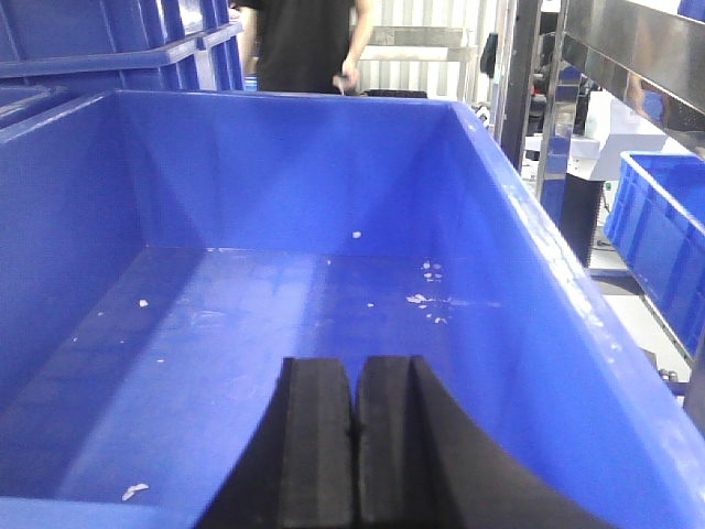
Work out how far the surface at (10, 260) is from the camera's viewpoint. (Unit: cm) ~37.0 centimeters.
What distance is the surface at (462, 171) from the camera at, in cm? ~42.6 centimeters.
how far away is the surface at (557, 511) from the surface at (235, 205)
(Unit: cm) ~52.8 centimeters.
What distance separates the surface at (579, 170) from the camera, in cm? ~131.9 centimeters.
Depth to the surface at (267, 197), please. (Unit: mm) ~565 millimeters.
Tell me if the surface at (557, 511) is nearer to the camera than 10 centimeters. Yes.
